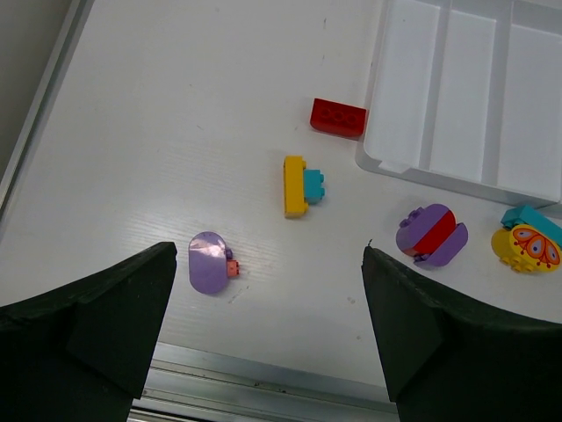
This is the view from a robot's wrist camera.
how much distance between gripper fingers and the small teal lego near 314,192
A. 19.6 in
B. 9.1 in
B.
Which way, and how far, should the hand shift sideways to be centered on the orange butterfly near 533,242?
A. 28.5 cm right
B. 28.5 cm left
A.
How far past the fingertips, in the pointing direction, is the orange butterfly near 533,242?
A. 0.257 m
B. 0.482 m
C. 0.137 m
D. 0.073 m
C.
